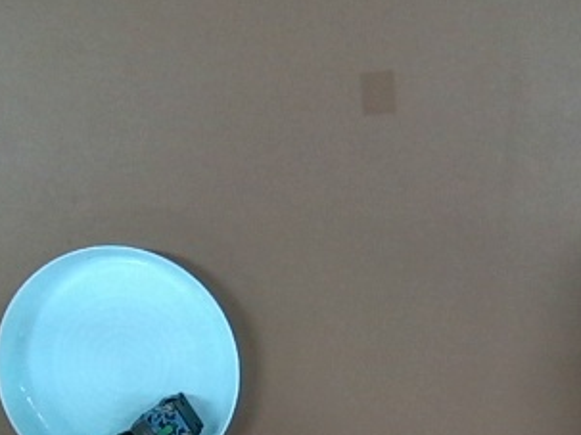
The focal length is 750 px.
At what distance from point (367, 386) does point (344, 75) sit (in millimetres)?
226

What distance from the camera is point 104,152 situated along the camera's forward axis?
56.5 centimetres

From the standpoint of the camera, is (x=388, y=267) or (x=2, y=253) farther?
(x=2, y=253)

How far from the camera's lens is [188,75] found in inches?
21.89

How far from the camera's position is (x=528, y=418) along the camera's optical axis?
52.8 centimetres

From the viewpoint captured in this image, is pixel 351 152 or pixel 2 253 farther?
pixel 2 253

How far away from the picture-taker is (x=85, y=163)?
567 millimetres

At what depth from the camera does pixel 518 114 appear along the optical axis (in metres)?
0.53

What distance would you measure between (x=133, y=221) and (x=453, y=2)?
278 millimetres

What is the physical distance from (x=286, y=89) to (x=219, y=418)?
0.809 ft

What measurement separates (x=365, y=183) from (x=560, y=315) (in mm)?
171

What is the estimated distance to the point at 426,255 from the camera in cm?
53.6

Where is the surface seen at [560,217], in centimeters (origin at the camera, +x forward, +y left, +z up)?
(52.4, -19.3, 0.0)

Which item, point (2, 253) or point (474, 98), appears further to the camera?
point (2, 253)

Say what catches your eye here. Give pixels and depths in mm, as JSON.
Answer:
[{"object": "blue dish", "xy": [94, 334], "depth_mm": 565}]

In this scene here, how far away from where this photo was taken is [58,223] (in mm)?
571

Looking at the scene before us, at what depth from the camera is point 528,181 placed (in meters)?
0.53

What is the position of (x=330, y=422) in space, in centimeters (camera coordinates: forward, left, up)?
(54.7, -3.0, -15.5)
